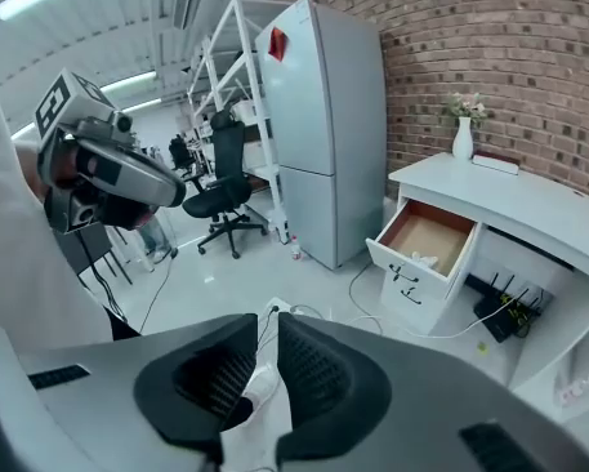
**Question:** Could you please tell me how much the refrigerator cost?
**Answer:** I'm sorry, but the refrigerator's price can't be determined from this photo.

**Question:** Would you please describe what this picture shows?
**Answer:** A wide-angle view from a gripper shows a room with a brick wall, a white desk with an open drawer, a tall fridge, a black office chair and white shelving, with another handheld device at the left.

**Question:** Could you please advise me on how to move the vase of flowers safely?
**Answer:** Grip its body gently and keep it upright.

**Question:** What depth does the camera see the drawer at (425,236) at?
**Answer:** 0.781 m

